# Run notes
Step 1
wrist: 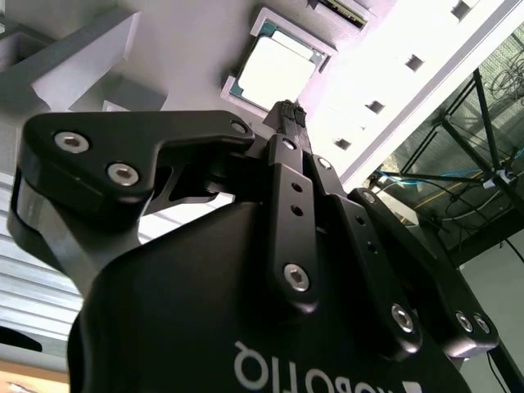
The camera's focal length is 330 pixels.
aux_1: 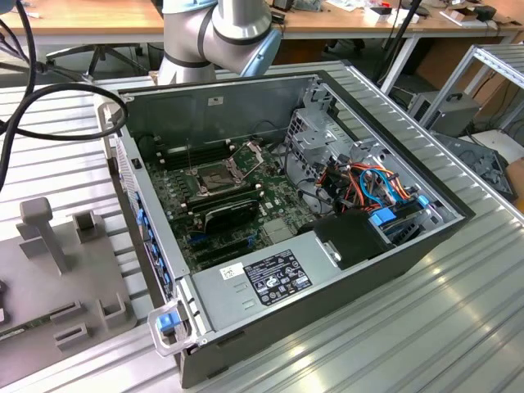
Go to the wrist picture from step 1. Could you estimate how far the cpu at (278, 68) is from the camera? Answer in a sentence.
I'd say 216 mm.
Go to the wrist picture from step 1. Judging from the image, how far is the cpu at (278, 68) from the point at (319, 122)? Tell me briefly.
About 67 mm.
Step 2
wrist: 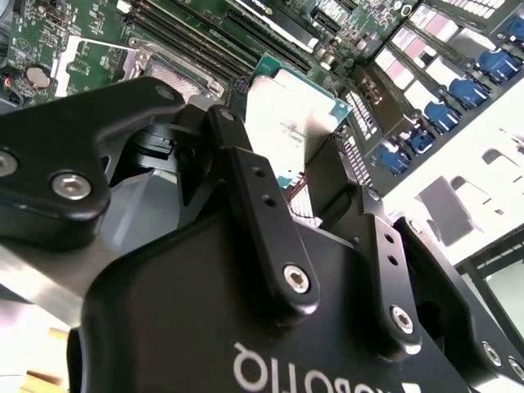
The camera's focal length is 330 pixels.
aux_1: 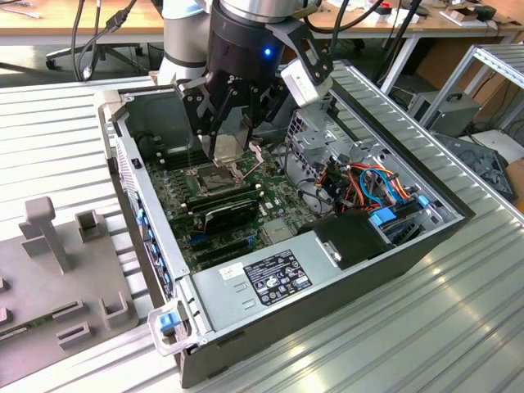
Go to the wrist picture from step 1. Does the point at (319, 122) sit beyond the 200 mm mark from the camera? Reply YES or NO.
YES
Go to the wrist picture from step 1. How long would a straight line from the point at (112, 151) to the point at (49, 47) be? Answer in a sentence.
That's roughly 94 mm.
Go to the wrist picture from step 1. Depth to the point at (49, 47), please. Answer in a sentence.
The camera is 136 mm from the point at (49, 47).
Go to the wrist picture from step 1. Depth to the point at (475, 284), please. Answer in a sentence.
That's 1097 mm.
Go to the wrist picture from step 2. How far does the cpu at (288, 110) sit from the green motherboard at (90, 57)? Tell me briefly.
roughly 251 mm
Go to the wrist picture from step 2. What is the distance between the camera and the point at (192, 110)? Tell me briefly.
Roughly 120 mm from the viewpoint.
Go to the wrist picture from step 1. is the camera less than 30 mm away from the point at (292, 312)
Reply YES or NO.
NO
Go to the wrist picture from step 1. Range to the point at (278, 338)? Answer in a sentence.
Its depth is about 65 mm.
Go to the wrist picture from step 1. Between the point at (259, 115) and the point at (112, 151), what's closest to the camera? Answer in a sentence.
The closer one is the point at (112, 151).
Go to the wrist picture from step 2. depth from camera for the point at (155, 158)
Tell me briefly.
Approximately 108 mm.
